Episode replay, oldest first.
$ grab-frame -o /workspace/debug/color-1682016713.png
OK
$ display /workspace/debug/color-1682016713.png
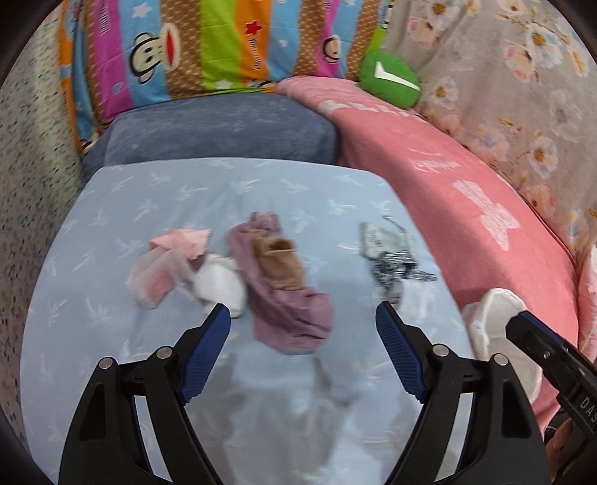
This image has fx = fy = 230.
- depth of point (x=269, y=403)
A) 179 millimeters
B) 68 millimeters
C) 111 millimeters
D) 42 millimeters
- A
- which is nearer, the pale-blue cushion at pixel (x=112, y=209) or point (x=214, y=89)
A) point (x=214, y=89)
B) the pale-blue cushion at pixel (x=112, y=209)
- B
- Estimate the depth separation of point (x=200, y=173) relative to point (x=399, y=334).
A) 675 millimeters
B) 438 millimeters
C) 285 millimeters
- C
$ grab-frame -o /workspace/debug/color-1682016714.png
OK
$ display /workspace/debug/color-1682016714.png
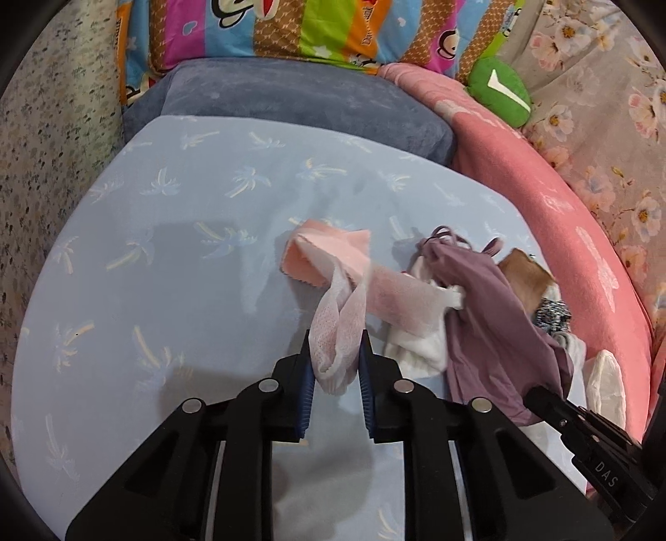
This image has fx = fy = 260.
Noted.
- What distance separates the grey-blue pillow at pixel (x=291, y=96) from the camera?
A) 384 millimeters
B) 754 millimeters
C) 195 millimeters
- A
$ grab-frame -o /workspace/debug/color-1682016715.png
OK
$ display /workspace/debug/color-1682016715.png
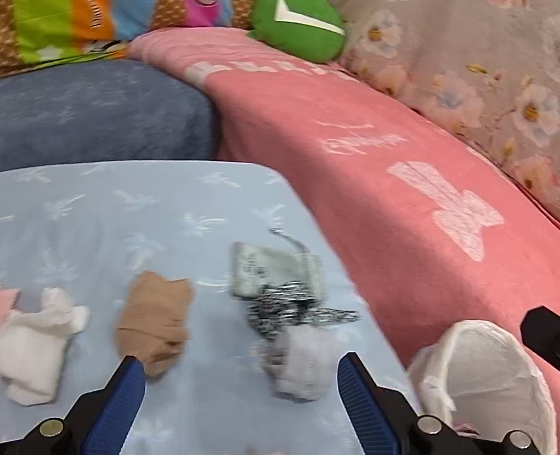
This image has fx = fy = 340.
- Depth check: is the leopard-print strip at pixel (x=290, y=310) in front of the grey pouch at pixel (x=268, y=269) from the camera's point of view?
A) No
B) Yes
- B
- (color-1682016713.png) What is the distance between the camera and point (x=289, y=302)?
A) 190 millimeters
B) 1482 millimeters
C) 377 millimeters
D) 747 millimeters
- A
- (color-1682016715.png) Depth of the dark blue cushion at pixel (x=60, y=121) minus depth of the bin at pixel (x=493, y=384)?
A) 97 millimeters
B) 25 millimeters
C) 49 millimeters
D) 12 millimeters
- A
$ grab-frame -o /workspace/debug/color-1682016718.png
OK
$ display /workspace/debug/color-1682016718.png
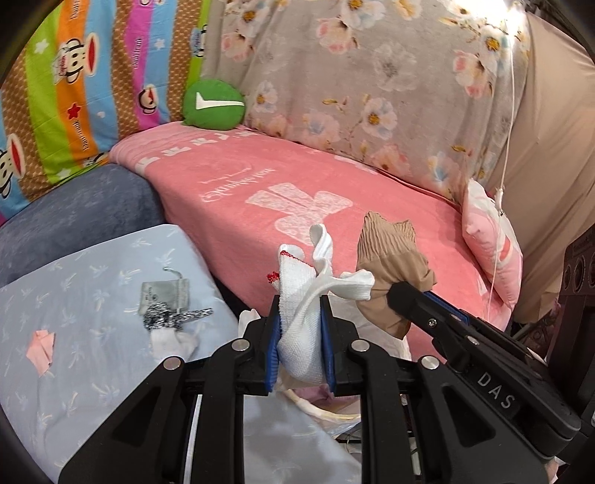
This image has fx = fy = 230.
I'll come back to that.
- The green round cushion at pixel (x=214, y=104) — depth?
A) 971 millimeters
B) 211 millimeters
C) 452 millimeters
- A
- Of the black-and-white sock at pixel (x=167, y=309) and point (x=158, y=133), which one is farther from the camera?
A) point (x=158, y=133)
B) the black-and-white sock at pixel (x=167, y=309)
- A
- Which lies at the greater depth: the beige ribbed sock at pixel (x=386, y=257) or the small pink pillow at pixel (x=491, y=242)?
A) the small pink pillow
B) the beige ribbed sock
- A
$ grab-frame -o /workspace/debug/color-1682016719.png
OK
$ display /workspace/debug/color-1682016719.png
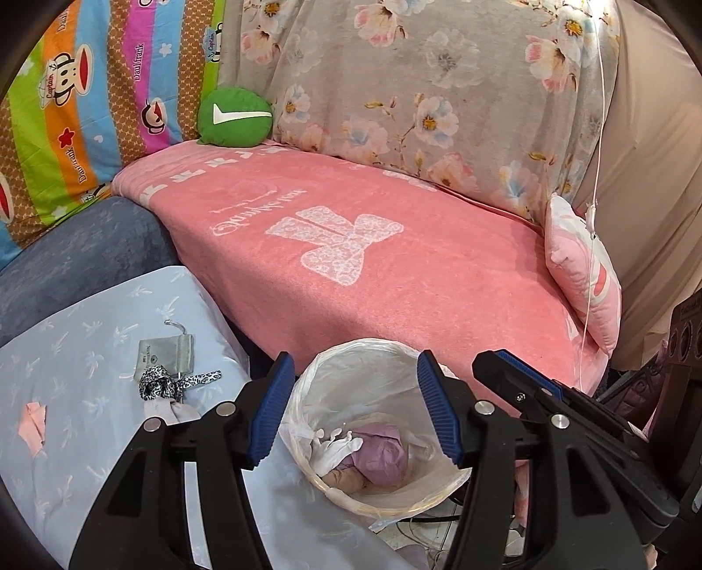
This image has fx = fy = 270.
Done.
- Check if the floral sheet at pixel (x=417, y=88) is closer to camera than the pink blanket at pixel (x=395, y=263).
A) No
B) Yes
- A
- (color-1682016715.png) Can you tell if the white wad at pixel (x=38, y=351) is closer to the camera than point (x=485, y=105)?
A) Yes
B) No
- A
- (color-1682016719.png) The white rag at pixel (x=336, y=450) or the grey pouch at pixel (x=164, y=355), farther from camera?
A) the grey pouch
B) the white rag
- B
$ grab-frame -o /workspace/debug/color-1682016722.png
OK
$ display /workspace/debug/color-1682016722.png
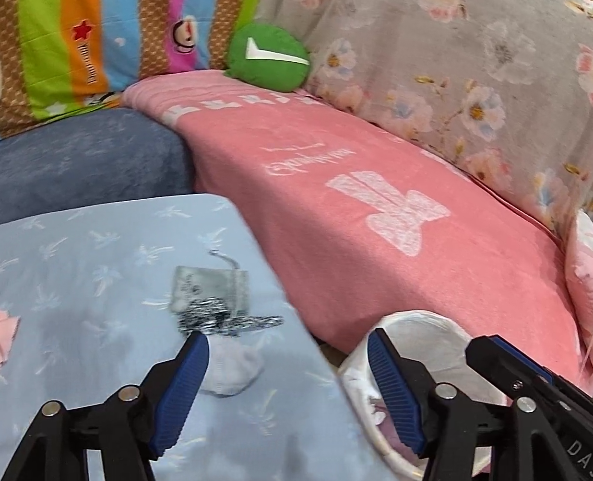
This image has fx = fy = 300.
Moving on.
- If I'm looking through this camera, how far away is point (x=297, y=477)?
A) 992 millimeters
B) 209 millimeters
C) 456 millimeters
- B
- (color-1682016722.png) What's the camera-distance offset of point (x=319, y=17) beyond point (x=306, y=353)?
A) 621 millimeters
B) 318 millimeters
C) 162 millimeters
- A
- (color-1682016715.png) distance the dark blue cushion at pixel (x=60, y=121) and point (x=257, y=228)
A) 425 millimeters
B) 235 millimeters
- A
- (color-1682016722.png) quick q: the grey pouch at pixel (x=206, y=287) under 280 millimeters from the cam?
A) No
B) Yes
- A
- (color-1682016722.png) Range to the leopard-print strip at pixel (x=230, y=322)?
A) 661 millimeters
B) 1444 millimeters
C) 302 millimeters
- C
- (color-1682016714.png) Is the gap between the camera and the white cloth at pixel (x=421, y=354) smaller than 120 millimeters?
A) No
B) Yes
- A
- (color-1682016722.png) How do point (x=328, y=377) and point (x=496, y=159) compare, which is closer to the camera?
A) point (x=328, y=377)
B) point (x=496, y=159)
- A
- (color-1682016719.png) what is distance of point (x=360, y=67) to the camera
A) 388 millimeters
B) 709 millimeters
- B
